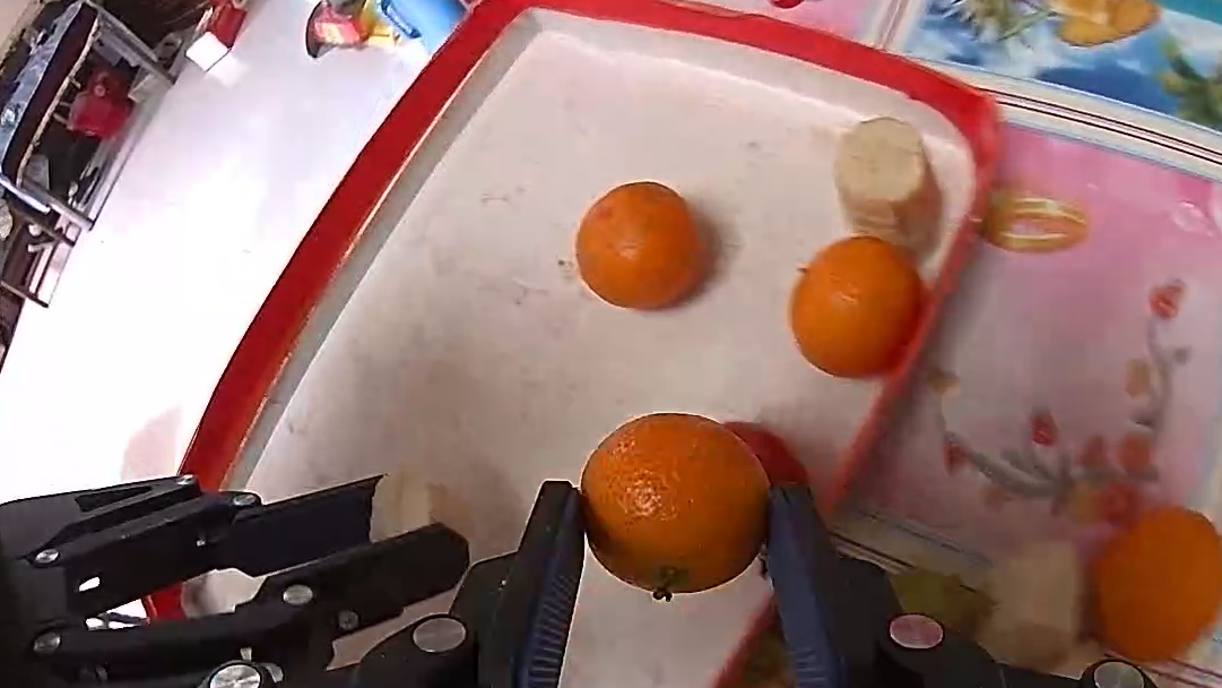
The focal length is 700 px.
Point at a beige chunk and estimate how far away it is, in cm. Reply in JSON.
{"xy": [887, 190], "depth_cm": 16.5}
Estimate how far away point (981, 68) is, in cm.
21.0
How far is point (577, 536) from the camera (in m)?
0.110
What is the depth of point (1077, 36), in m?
0.200
